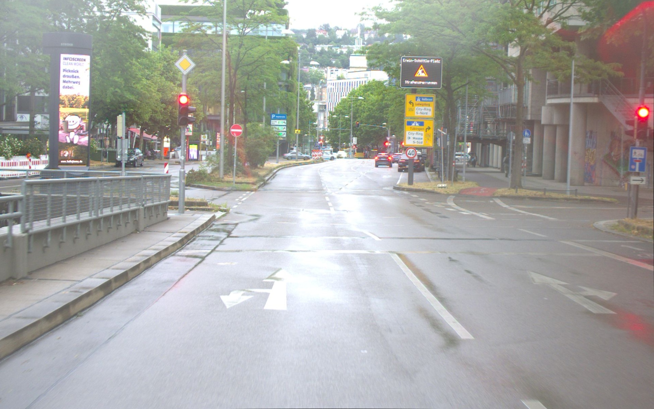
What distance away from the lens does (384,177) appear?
196ft

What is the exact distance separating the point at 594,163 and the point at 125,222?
46930 mm

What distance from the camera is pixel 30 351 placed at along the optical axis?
9.50m

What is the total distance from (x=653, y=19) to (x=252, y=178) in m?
31.9

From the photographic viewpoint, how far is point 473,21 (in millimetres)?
53287

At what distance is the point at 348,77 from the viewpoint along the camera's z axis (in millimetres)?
59484

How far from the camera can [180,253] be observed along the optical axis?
20297 millimetres

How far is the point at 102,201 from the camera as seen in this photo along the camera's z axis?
18.2 meters

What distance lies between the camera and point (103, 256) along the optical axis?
17.2 metres

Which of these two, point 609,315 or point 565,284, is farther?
point 565,284

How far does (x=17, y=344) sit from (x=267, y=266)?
8.27m

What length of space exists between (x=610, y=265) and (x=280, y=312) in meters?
8.17

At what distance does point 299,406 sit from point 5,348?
2.76 m

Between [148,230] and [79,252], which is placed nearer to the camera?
[79,252]

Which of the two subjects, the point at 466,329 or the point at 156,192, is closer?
the point at 466,329

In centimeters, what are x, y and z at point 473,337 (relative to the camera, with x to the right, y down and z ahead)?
(140, 128, 1095)

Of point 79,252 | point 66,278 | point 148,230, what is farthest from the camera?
point 148,230

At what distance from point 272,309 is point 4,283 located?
9.81 feet

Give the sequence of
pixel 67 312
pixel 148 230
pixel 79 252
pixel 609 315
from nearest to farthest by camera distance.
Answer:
pixel 67 312 → pixel 609 315 → pixel 79 252 → pixel 148 230

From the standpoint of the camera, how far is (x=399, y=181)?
59.8m

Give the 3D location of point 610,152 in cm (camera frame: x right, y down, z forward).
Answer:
(1563, -261, 6376)

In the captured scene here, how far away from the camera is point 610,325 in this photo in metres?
11.9

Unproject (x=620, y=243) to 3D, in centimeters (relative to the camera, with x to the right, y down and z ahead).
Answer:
(603, 88, 2378)
